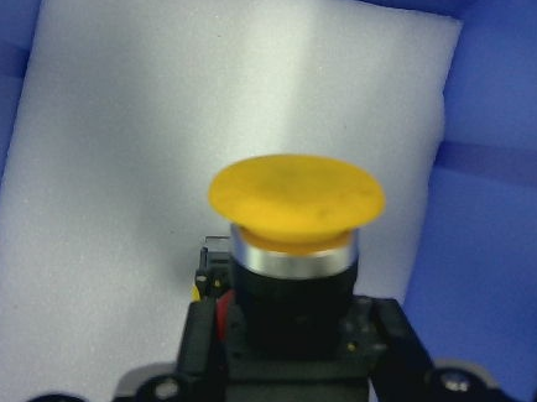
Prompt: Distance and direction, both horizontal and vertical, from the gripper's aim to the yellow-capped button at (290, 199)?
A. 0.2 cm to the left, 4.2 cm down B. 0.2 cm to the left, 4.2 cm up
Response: B

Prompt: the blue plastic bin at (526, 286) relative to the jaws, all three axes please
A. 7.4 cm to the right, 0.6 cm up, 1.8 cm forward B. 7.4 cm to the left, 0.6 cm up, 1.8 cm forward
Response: A

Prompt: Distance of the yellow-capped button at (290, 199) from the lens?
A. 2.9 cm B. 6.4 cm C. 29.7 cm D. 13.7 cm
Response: D

